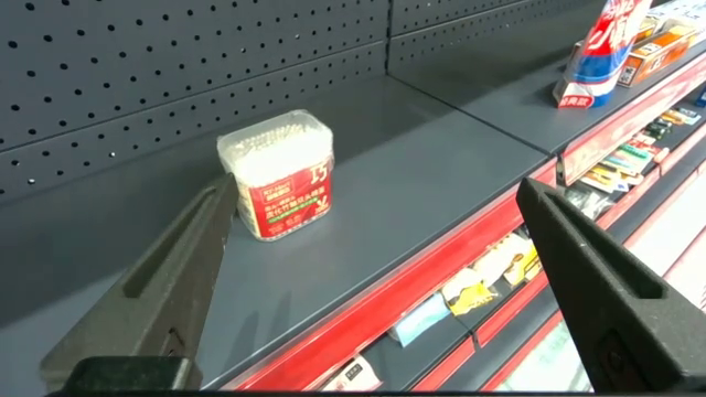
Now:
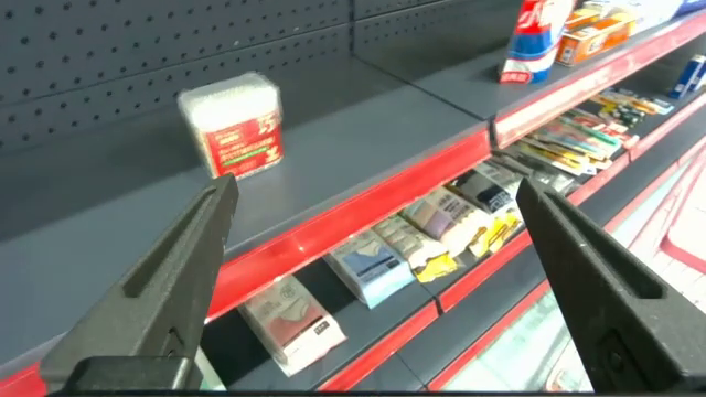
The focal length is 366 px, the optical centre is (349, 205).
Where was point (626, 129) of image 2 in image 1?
[653, 141]
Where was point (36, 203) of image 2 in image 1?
[47, 266]
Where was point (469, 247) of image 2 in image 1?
[504, 275]
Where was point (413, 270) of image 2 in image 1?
[447, 303]
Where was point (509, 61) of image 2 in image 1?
[570, 84]
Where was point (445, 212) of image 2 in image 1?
hidden
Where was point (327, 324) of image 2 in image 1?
[359, 368]
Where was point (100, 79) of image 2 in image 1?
[117, 113]
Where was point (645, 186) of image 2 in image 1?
[668, 197]
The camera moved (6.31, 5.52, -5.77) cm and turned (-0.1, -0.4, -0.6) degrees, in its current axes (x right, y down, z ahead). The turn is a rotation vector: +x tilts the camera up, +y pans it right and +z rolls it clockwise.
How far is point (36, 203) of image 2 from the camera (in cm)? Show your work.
Same point in image 1: (47, 266)
Lens distortion: small
Corrected for the turn = (47, 266) rotated by (0.1, 0.4, 0.6) degrees = (51, 262)
Shift in y = 262 - 203 = 59 px
Pixels from centre = 262 - 205 = 57 px
Depth = (focal length × move down - pixels from centre × move ahead) / shift = (366 × 5.52 - 57 × (-5.77)) / 59 = (2020.32 - (-328.89)) / 59 = 2349.21 / 59 = 39.8 cm
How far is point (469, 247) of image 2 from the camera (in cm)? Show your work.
Same point in image 1: (504, 275)
Lens distortion: small
Corrected for the turn = (504, 275) rotated by (0.1, 0.4, 0.6) degrees = (506, 276)
Shift in x = 506 - 469 = 37 px
Pixels from centre = 506 - 349 = 157 px
Depth = (focal length × move right - pixels from centre × move ahead) / shift = (366 × 6.31 - 157 × (-5.77)) / 37 = (2309.46 - (-905.89)) / 37 = 3215.35 / 37 = 86.9 cm
